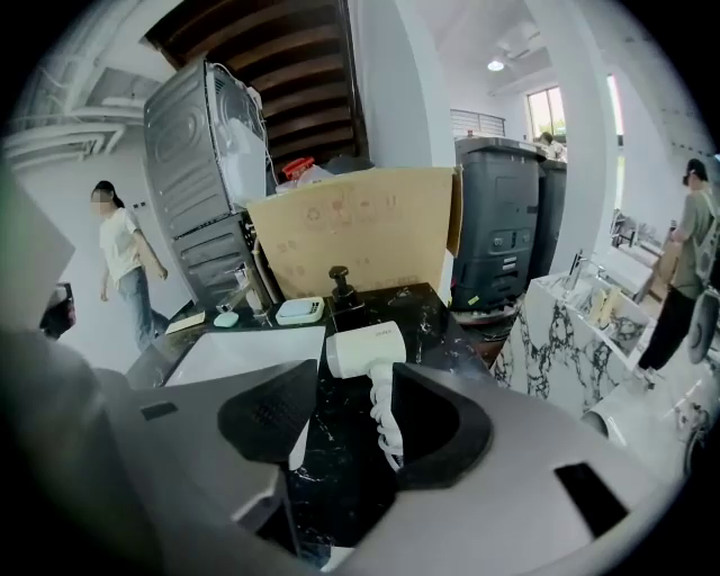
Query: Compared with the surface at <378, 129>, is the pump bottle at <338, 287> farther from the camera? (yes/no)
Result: No
